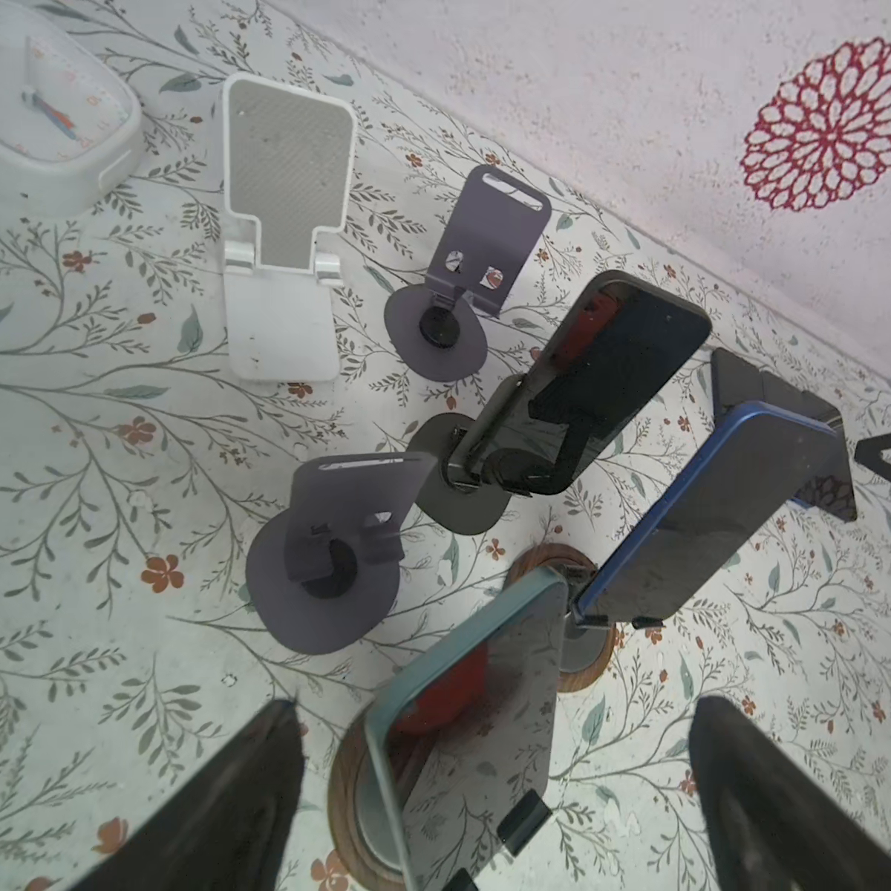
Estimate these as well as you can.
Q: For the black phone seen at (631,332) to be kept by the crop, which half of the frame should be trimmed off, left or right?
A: left
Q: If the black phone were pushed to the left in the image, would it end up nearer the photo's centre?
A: yes
